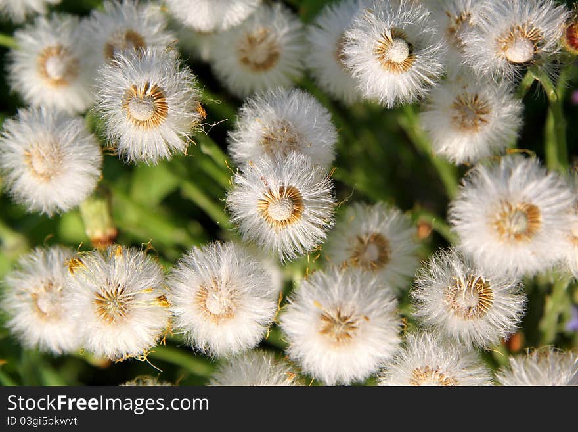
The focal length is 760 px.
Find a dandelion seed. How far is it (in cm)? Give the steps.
Location: (513, 217)
Edges: (448, 214), (571, 218)
Span in the image = sqrt((571 - 448)**2 + (218 - 214)**2) = 123 px
Actual span ~ 3.8 cm
Depth = focal length * actual span / span in the image = 760 * 3.8 / 123 = 23.5 cm
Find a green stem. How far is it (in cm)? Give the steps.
Location: (554, 121)
Edges: (542, 70), (559, 170)
Span in the image = sqrt((559 - 542)**2 + (170 - 70)**2) = 101 px
Actual span ~ 3.6 cm
Depth = focal length * actual span / span in the image = 760 * 3.6 / 101 = 27.1 cm
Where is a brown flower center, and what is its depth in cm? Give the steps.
Location: (469, 297)
Edges: (443, 295), (493, 299)
Span in the image = sqrt((493 - 443)**2 + (299 - 295)**2) = 50 px
Actual span ~ 1.7 cm
Depth = focal length * actual span / span in the image = 760 * 1.7 / 50 = 25.8 cm
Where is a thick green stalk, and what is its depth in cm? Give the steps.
Location: (427, 150)
Edges: (403, 106), (456, 191)
Span in the image = sqrt((456 - 403)**2 + (191 - 106)**2) = 100 px
Actual span ~ 3.8 cm
Depth = focal length * actual span / span in the image = 760 * 3.8 / 100 = 28.9 cm
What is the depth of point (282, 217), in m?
0.245
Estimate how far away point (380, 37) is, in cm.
25.2
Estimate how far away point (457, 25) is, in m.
0.269
